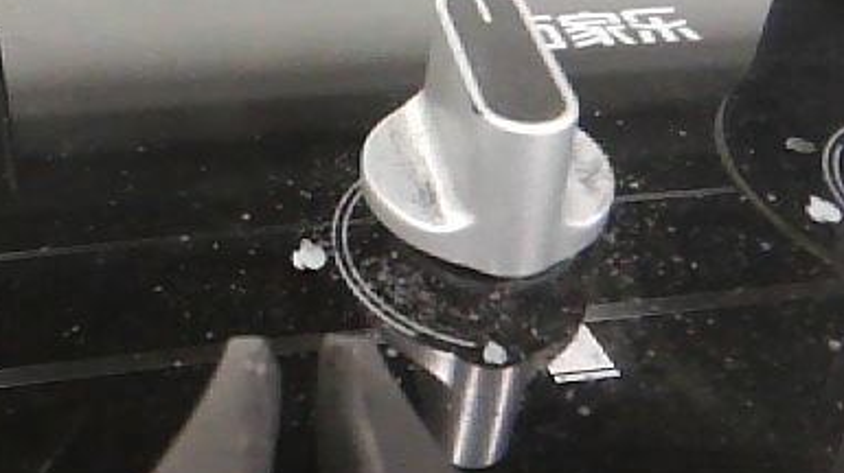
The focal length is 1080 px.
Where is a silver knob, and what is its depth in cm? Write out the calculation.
Position in the image: (483, 174)
Edges: (446, 259), (549, 53)
Size in pixels = √((549 − 446)² + (259 − 53)²) = 230 px
Actual size ≈ 3.6 cm
Depth = focal length × actual size / size in pixels = 1080 × 3.6 / 230 = 16.9 cm
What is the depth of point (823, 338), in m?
0.18
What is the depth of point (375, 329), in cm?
17.4
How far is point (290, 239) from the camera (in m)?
0.20
